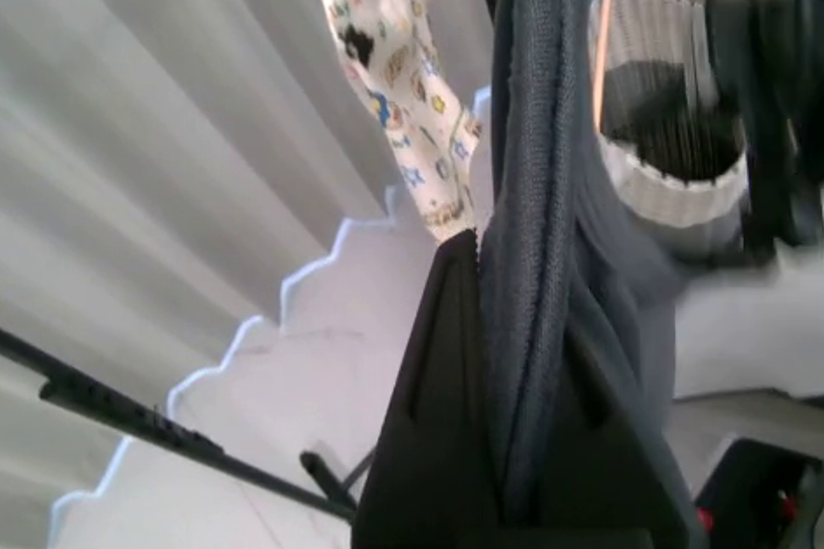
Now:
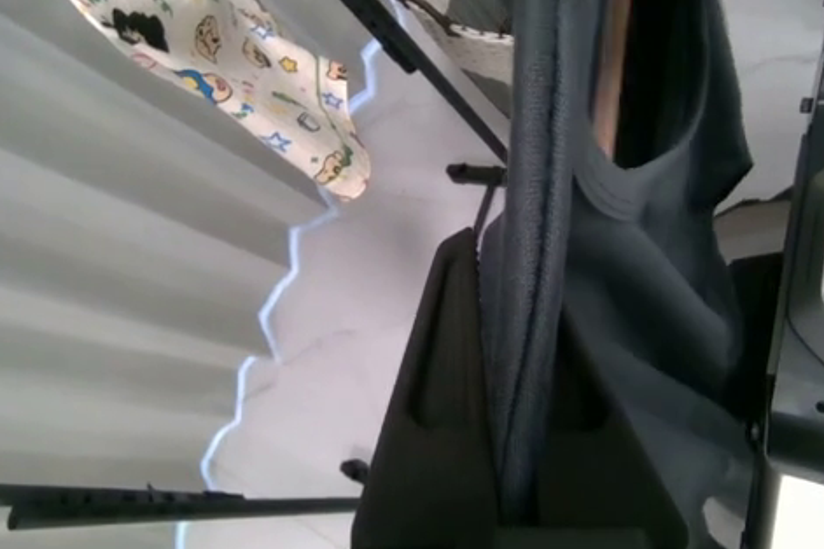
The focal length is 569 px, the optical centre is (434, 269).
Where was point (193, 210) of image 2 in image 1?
[273, 167]
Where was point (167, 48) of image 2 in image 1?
[368, 66]
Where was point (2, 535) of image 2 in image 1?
out of view
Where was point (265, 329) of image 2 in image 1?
[282, 297]
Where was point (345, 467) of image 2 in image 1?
[304, 457]
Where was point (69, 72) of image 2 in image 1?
[230, 7]
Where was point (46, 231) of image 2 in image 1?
[144, 132]
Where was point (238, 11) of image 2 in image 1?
[418, 41]
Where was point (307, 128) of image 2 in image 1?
[440, 174]
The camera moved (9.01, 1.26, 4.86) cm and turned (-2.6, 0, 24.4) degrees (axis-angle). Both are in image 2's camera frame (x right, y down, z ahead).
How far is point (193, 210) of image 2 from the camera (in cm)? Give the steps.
Same point in image 1: (273, 167)
Lens distortion: small
With the camera's turn undone = (273, 167) rotated by (2.6, 0, -24.4) degrees = (239, 217)
Disparity in x = 239 - 193 = 46 px
Pixels from centre = 239 - 434 = -195 px
Depth = (focal length · move right - pixels from centre · move ahead) / disparity = (569 · 9.01 - (-195) · 4.86) / 46 = (5126.69 - (-947.7)) / 46 = 6074.39 / 46 = 132.1 cm
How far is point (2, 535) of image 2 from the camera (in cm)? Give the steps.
Same point in image 1: out of view, so can't triangulate
Depth by eye ≈ 110.2 cm
